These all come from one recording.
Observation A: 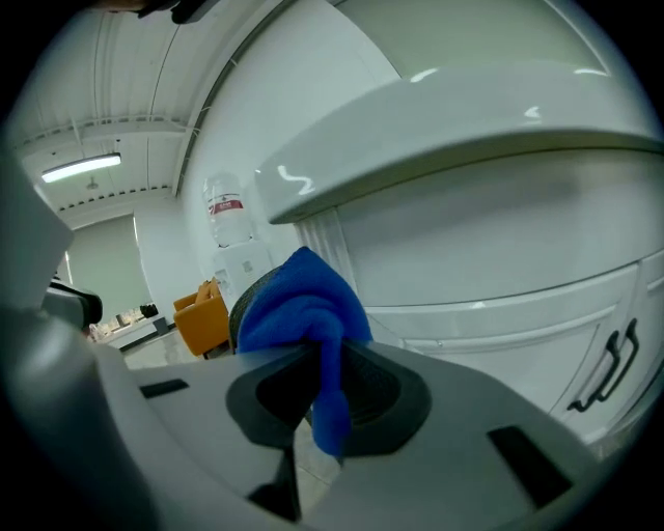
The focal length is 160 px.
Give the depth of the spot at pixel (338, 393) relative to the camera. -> 94 mm or so.
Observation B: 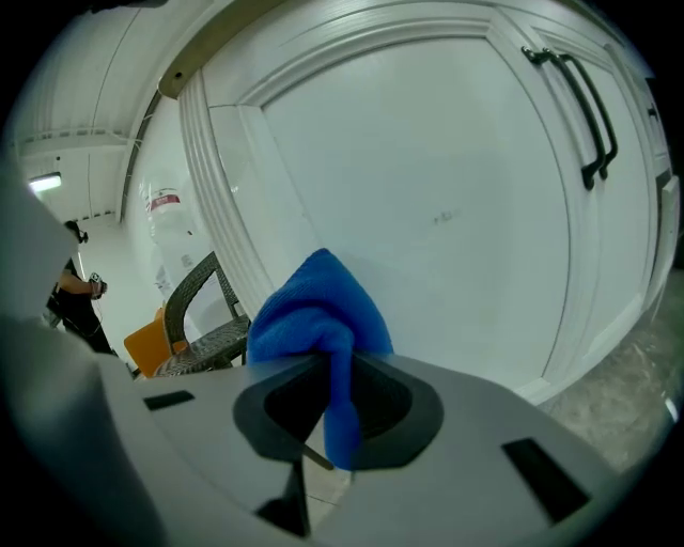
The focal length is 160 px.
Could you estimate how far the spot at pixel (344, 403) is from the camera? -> Approximately 91 mm.
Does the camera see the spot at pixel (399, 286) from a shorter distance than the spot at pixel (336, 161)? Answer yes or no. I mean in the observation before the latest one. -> No.
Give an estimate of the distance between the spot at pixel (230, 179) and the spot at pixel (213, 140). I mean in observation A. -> Close to 1132 mm.
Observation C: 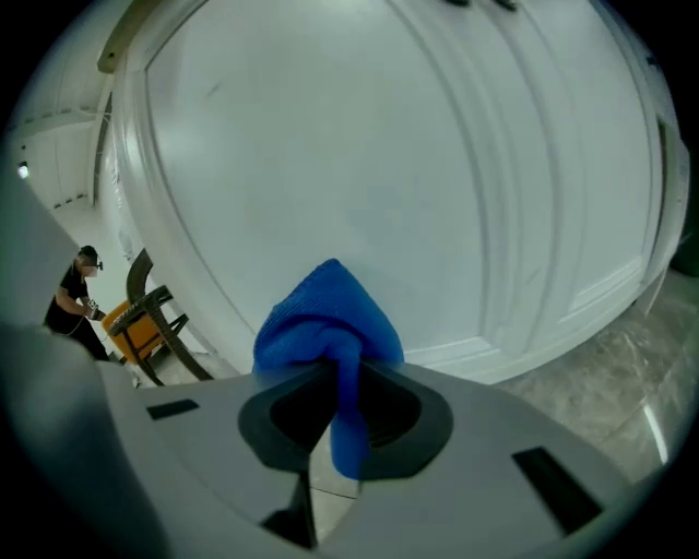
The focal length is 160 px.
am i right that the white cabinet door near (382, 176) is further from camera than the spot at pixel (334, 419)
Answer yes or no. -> No.
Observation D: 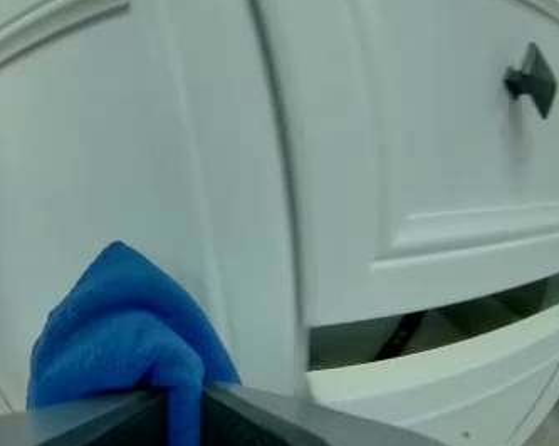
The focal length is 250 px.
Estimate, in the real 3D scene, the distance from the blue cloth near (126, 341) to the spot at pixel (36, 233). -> About 82 mm apart.
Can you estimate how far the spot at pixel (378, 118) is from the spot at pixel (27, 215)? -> approx 176 mm
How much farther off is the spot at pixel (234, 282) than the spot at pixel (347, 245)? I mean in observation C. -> That's about 27 mm.
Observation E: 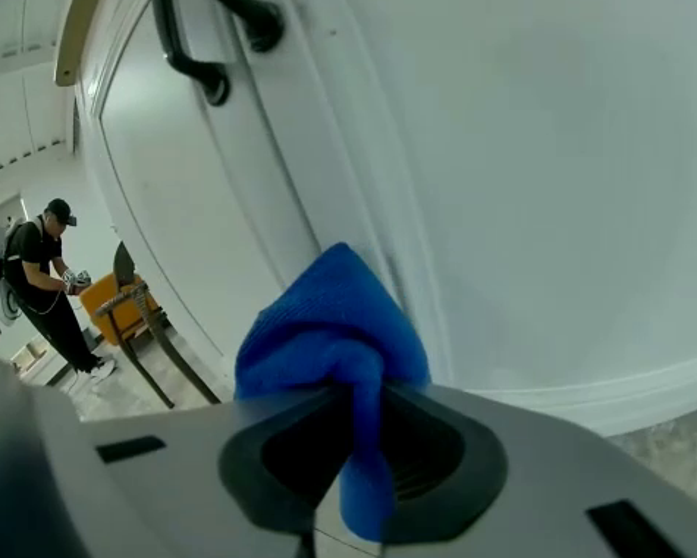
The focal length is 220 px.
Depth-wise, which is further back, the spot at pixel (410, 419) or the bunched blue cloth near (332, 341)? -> The bunched blue cloth near (332, 341), by depth.
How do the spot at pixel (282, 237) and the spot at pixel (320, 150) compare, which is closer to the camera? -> The spot at pixel (320, 150), I think.
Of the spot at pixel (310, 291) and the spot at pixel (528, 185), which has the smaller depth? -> The closer one is the spot at pixel (528, 185).
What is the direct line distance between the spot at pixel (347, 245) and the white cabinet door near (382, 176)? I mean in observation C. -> That's roughly 39 mm.
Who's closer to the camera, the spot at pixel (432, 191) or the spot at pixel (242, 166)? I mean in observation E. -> The spot at pixel (432, 191) is closer to the camera.
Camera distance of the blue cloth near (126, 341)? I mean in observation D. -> 77 mm or so.
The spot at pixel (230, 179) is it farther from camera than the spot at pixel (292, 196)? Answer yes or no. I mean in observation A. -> Yes.
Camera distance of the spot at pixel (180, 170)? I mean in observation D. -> The depth is 103 mm.
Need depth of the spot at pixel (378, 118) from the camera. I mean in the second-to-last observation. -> It's 113 mm away.
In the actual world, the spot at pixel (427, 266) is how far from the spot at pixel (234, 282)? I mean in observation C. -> approx 138 mm
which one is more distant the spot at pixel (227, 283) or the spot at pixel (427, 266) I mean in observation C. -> It's the spot at pixel (227, 283).
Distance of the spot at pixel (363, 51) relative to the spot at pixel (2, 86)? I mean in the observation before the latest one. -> It comes to 173 mm.
